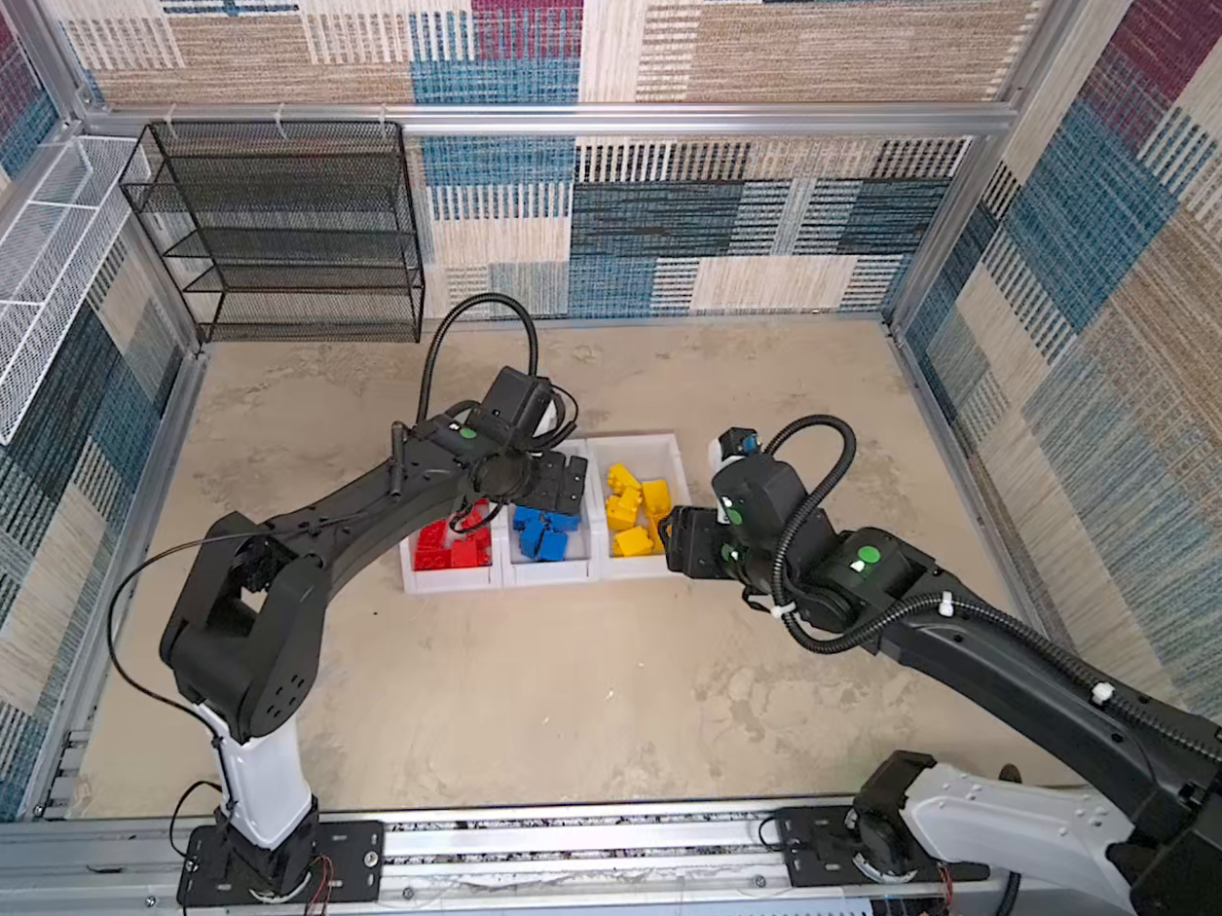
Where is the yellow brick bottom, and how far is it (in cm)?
(631, 543), 93.0 cm
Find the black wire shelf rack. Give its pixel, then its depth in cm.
(271, 232), 111.8 cm
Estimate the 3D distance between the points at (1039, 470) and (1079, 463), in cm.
7.2
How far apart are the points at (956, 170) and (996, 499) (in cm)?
47.0
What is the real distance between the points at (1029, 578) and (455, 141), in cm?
96.1
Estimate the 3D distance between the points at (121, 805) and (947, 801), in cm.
80.4
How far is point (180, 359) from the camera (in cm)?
125.0
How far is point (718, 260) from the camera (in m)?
1.185
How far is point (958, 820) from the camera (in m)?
0.594
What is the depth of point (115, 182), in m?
0.862
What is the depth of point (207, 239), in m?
1.098
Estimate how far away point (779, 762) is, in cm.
81.2
